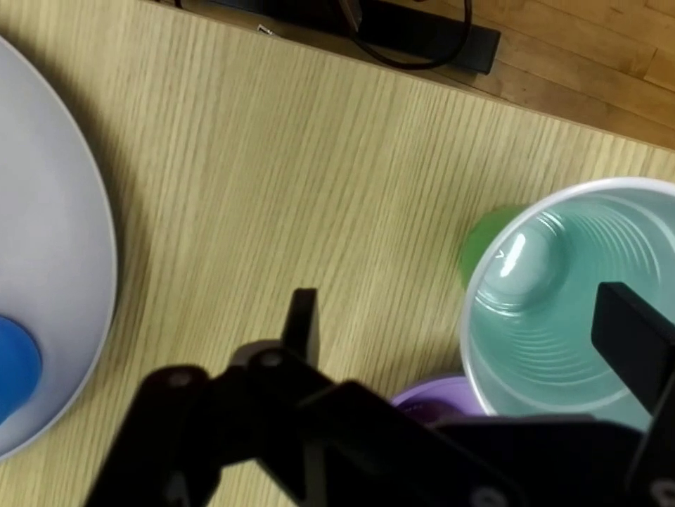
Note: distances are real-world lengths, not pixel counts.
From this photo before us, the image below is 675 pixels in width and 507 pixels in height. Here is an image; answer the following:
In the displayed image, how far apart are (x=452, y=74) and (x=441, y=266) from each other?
2.675 feet

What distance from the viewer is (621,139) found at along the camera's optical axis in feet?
0.853

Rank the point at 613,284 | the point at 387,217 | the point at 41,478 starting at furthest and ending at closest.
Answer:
the point at 41,478, the point at 387,217, the point at 613,284

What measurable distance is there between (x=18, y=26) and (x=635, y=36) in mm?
1051

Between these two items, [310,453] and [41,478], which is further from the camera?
[41,478]

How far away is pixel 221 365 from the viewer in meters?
0.293

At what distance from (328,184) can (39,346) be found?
18.6cm

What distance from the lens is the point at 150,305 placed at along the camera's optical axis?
292 millimetres

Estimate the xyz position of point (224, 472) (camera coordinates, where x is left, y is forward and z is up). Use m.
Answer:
(0.065, 0.301, -0.126)

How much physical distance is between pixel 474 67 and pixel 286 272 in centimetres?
80.6

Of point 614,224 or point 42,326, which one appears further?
point 42,326

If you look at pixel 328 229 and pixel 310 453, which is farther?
pixel 328 229

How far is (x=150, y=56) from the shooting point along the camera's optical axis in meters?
0.272

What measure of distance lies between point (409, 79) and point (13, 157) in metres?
0.213

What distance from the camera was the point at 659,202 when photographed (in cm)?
16.4

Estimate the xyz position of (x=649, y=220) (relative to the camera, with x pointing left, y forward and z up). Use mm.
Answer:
(-114, 185, 12)

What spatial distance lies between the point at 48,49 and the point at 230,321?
17.1 cm

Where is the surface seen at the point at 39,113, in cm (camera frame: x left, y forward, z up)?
(15.5, 27.5, 7.3)

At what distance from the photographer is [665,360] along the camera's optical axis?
0.123 meters

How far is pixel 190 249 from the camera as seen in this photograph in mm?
285

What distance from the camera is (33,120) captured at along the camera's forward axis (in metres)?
0.277

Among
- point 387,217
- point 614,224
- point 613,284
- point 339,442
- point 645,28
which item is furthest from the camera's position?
point 645,28

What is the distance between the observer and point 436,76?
3.258 ft
